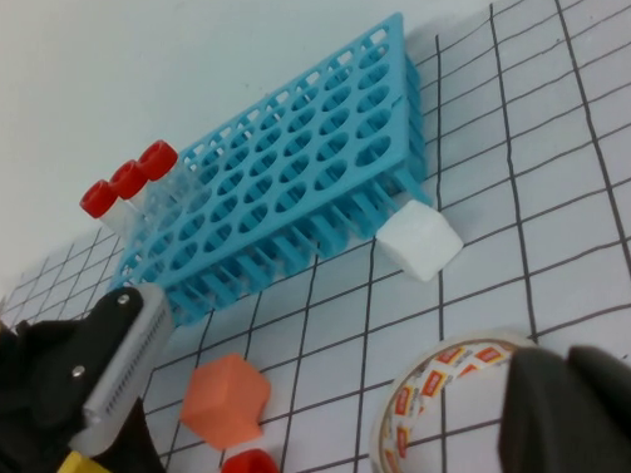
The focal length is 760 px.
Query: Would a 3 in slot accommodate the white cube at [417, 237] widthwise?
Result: Yep.
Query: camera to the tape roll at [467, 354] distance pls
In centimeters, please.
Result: 33.5
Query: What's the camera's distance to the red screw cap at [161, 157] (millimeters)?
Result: 509
